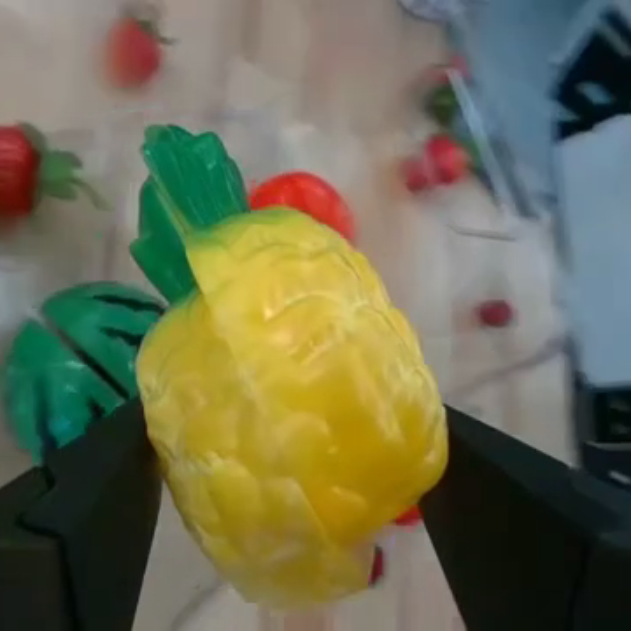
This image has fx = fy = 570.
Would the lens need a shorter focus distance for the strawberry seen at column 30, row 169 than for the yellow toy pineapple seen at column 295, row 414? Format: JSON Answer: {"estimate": "no"}
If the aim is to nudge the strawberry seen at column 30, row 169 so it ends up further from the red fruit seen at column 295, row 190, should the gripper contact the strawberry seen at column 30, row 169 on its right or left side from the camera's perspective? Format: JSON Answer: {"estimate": "right"}
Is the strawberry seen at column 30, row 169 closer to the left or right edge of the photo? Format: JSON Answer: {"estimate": "left"}
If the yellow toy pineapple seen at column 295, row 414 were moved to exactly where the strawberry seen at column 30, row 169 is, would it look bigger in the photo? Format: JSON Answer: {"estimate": "no"}
